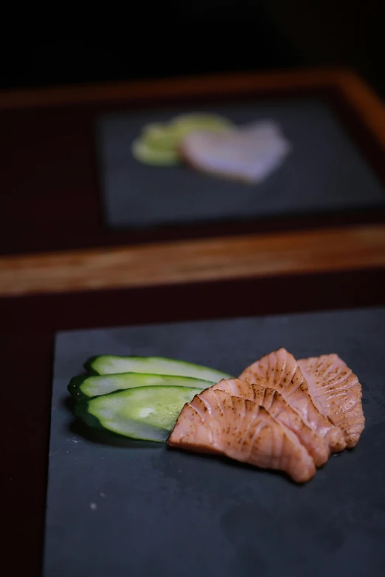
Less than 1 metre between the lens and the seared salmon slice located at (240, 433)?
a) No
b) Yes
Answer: b)
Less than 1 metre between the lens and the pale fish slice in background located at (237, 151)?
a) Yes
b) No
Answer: a)
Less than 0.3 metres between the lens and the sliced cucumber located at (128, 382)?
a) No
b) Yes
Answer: a)
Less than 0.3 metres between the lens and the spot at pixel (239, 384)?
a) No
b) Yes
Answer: a)
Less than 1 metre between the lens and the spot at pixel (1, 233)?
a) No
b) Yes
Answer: b)
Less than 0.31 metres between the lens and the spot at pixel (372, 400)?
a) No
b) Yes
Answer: a)
